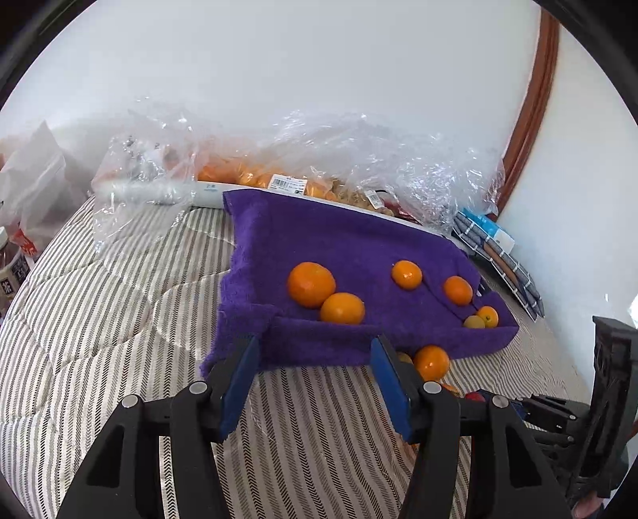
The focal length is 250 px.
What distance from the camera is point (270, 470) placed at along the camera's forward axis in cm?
10.5

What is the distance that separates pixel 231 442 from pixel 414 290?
250 mm

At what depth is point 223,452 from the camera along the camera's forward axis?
0.105 meters

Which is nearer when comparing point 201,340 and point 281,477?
point 281,477

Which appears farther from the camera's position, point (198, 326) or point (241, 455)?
point (198, 326)

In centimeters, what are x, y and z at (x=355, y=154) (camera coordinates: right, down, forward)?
(7.6, -22.9, 41.6)

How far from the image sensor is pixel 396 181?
42.4 centimetres

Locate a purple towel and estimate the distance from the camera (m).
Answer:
[351,243], 0.318 m

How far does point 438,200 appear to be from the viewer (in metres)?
0.410

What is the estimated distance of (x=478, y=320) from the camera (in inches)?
9.18

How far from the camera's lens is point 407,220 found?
42.3cm

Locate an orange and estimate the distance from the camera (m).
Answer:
(432, 362), 0.173 m

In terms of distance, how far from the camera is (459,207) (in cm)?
41.8

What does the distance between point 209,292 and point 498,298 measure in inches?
14.32

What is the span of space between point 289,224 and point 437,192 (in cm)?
30.3

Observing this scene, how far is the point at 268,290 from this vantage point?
193 mm

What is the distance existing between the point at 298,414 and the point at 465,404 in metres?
0.106

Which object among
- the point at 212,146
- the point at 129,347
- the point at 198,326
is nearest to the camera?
the point at 129,347

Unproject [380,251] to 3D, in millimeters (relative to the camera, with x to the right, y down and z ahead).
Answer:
(88, -33, 326)
